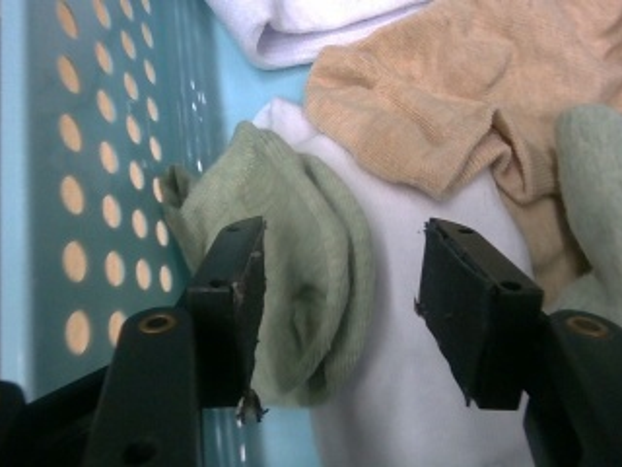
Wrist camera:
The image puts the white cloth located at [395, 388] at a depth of 12.3 cm.
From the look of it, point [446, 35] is 15.4 cm from the camera.
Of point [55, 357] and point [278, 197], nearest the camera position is point [55, 357].
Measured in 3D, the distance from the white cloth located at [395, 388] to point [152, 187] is 9.7 cm.
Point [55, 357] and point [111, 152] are 5.7 cm apart.
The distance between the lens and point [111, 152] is 11.3 cm.
